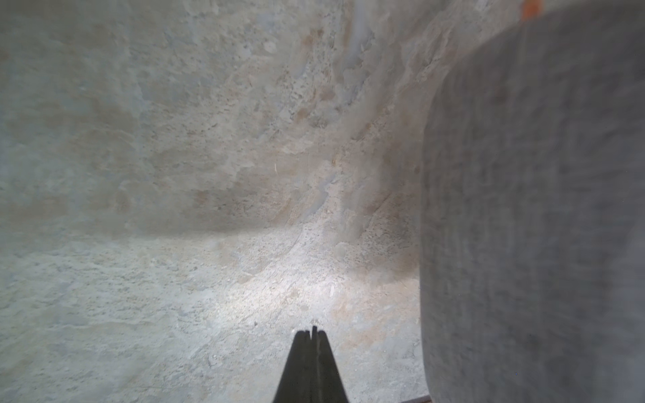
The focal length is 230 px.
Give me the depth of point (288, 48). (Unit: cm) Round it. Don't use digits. Eleven centimetres.
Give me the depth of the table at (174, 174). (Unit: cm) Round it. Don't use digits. Eleven centimetres.
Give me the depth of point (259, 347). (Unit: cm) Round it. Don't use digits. Fifteen centimetres.
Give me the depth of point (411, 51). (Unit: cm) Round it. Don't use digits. Thirteen centimetres.
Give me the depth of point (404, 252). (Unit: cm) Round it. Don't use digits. Seventeen centimetres.
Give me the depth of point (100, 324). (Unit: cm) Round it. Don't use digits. Eleven centimetres.
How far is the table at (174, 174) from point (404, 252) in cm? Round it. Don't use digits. Fifteen centimetres.
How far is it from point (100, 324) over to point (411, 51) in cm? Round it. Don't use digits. Twenty-two centimetres.
